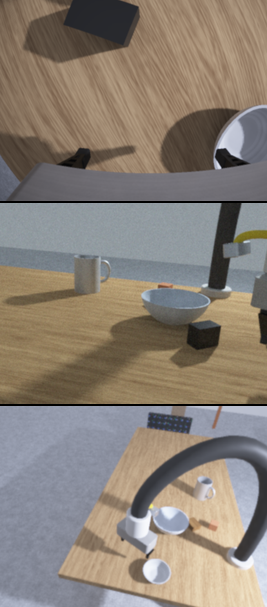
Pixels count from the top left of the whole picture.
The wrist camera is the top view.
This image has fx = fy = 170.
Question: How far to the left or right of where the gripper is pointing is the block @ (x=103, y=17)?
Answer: Best guess: 3.7 cm left.

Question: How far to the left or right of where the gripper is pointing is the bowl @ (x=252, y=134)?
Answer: Best guess: 12.3 cm right.

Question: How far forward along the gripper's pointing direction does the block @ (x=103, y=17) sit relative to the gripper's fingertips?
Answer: 0.6 cm from the fingertips.

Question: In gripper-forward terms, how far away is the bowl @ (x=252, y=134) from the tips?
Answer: The bowl @ (x=252, y=134): 4.3 cm.

